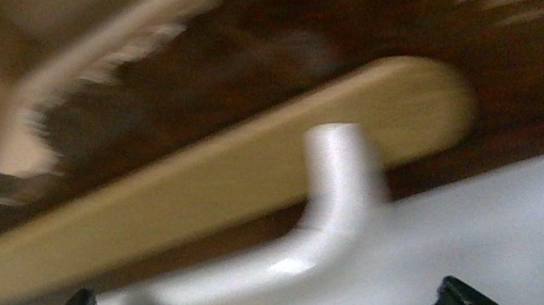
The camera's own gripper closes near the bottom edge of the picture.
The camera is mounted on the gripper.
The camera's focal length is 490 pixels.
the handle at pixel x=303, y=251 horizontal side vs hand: Right
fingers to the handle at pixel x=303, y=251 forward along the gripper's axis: 0.4 in
